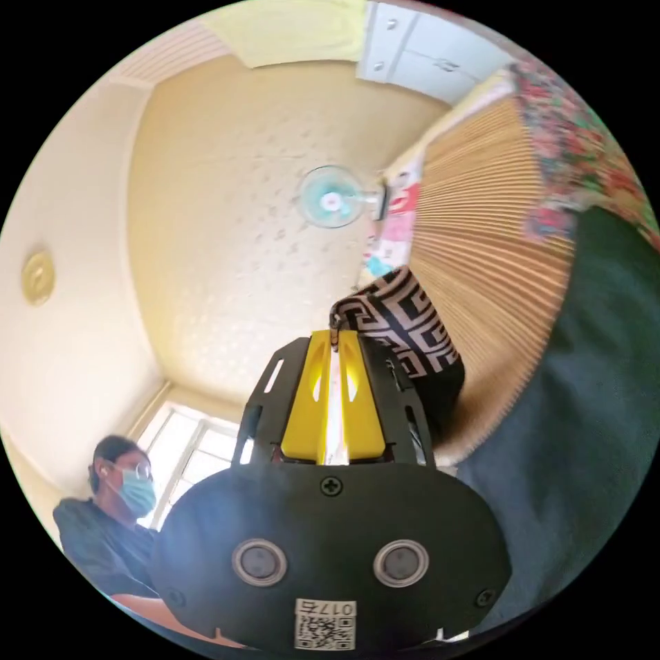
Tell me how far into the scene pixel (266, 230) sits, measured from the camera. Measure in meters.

Around 1.39 m

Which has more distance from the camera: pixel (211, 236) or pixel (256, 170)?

Pixel (211, 236)

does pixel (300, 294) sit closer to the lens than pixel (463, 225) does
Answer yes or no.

No

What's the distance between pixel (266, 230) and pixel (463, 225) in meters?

Around 1.43 m

